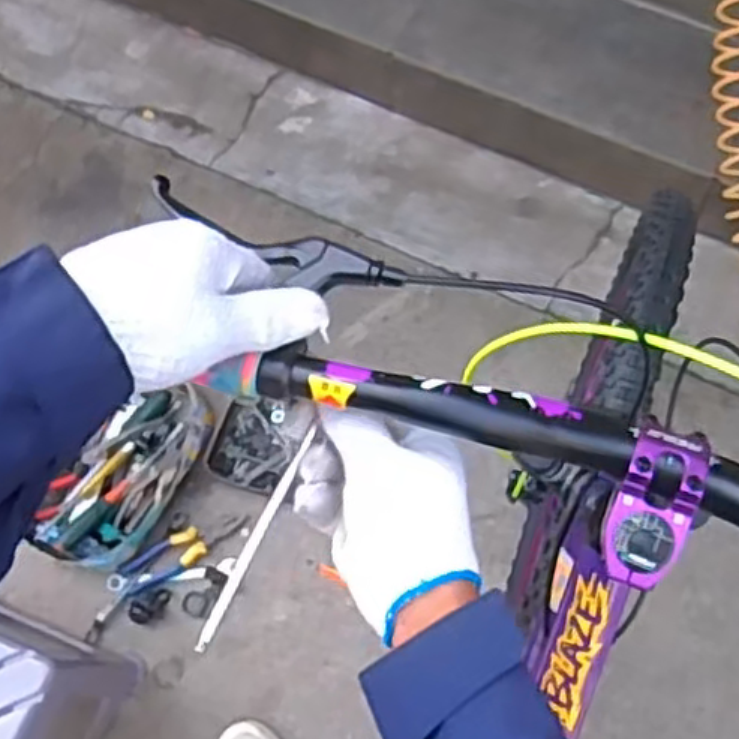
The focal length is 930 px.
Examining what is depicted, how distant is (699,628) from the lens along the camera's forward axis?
1319 millimetres

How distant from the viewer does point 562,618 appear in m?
0.607

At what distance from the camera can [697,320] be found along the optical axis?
152.9 centimetres

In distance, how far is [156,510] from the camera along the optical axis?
4.644 ft

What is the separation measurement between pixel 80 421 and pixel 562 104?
1269 millimetres

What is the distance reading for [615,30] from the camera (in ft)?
5.051

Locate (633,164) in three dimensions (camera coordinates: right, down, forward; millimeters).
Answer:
(437, -340, 1495)

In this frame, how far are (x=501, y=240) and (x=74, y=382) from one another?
1242 millimetres

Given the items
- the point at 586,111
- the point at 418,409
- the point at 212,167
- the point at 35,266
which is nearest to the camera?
the point at 35,266

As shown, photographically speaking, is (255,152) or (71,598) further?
(255,152)

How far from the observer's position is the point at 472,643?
457 millimetres

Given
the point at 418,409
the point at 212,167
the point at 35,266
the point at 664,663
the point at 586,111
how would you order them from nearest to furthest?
the point at 35,266
the point at 418,409
the point at 664,663
the point at 586,111
the point at 212,167

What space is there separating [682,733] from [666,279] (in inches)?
29.04

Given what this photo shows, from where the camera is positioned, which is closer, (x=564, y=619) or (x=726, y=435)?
(x=564, y=619)

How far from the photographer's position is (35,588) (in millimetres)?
1450

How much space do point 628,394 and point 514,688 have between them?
0.432 m

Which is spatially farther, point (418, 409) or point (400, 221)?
point (400, 221)

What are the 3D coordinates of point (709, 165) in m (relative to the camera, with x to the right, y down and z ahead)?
(0.548, -0.328, 1.441)

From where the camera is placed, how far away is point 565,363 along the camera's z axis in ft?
4.918

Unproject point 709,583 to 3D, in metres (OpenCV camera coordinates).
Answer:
(0.492, 0.309, 1.322)

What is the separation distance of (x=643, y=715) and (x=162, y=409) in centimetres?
83.3

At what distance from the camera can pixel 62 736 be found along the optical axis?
1287 mm

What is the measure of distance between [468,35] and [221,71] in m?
0.461
